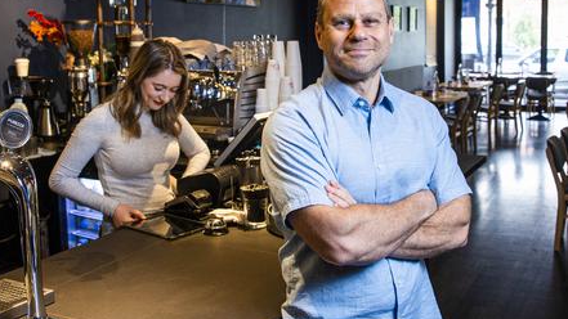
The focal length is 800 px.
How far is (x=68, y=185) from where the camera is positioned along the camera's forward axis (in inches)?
131

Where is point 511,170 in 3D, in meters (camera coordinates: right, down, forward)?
(2.87, 0.14, 9.99)

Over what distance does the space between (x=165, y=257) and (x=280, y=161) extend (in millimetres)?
879

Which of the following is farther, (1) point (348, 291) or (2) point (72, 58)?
(2) point (72, 58)

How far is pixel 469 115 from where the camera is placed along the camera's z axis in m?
11.2

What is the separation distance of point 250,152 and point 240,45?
1681mm

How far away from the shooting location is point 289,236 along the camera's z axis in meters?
1.96

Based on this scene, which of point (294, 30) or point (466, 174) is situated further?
point (294, 30)

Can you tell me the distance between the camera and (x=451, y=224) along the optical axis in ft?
6.63

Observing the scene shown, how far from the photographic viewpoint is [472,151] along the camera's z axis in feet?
38.6

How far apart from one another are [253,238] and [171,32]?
5.40 metres

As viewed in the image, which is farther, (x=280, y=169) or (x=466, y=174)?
(x=466, y=174)

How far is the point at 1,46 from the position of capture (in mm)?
5851

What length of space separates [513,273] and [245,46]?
2.54 meters

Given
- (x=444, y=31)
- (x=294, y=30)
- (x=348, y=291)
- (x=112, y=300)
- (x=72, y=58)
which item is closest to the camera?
(x=348, y=291)

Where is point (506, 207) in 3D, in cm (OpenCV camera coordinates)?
(220, 48, 787)

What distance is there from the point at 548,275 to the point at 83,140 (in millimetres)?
3681

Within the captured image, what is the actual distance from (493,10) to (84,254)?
16208mm

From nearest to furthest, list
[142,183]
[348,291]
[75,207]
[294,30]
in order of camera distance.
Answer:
[348,291], [142,183], [75,207], [294,30]

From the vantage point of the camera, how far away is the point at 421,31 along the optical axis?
1549cm

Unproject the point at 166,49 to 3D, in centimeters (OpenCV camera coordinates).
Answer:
(-49, -46, 333)

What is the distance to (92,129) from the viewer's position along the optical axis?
3.34m

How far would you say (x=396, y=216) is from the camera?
1.87m
